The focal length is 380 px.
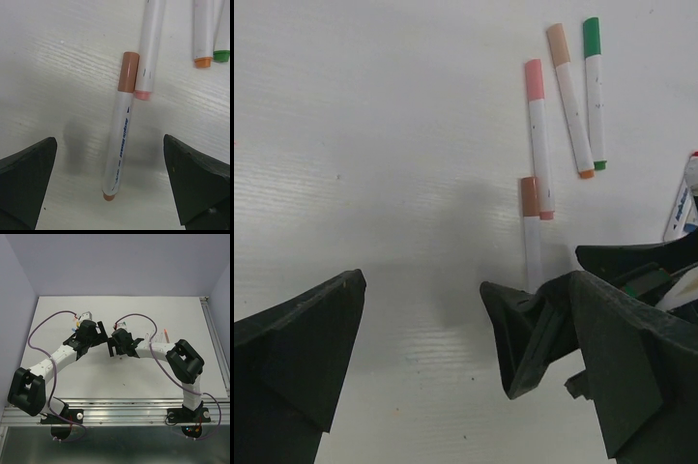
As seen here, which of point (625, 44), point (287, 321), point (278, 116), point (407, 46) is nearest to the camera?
point (287, 321)

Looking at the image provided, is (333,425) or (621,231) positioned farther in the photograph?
(621,231)

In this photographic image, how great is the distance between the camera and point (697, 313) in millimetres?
178

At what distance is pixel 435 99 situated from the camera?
0.268 metres

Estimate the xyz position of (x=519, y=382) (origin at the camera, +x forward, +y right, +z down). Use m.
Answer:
(0.201, 0.029, 0.082)

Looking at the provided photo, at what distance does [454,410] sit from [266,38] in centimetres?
27.8

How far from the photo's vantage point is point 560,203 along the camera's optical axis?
304mm

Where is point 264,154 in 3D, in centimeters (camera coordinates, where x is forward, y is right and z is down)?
(23.4, -12.2, -4.7)

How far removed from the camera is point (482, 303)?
0.284 m

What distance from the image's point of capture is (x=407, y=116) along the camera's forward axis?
0.262 metres

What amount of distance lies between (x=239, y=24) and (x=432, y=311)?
0.704 feet

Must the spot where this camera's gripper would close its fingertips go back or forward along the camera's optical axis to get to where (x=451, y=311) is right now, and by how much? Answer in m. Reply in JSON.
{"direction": "forward", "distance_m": 0.127}

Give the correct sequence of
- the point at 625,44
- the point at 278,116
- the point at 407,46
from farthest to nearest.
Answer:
the point at 625,44 > the point at 407,46 > the point at 278,116

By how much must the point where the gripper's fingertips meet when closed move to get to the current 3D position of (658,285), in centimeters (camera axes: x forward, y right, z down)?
(1.3, 8.4, 0.5)

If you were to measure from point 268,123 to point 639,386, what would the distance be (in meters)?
0.241

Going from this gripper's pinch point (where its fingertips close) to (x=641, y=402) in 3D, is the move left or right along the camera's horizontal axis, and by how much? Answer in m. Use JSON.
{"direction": "right", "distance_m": 0.040}

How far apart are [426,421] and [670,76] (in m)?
0.360

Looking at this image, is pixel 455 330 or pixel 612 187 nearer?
pixel 455 330

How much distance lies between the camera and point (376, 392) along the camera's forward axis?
26.0 centimetres

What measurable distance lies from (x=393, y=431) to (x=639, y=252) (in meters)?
0.209

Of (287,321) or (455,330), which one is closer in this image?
(287,321)

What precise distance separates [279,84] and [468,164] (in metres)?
0.130

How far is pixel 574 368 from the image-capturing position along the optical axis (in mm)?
314

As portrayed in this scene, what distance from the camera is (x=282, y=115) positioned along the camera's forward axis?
0.776 feet

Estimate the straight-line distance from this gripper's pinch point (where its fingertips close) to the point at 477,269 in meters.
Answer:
0.134

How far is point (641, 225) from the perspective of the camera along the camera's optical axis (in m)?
0.333

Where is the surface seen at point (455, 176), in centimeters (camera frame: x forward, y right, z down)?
(27.4, -0.7, -4.0)
